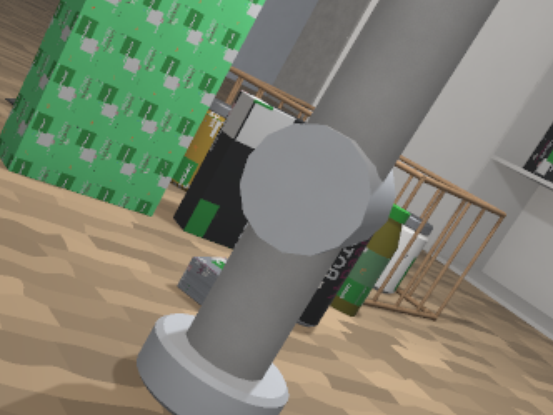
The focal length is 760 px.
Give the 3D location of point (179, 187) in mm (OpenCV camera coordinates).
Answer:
(-137, -28, 1053)

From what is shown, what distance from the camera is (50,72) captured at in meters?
0.70

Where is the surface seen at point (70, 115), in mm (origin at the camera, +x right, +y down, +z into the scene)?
(-203, -91, 729)

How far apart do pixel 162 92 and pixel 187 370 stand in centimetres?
40.1

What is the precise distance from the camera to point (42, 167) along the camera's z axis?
2.414ft

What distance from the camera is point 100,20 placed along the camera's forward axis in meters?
0.70

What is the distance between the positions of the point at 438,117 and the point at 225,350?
1296 mm

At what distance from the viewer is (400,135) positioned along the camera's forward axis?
0.44m

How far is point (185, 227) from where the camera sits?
853 millimetres

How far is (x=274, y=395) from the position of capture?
47.0 cm

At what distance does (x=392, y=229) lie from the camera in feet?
2.88

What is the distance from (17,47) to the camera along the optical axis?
1.50m

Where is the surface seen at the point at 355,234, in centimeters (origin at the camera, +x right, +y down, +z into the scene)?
(4.2, 1.5, 43.7)

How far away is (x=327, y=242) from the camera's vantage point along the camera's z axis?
428mm

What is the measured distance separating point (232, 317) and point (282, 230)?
0.212ft

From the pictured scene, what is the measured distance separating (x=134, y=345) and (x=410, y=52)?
258 mm
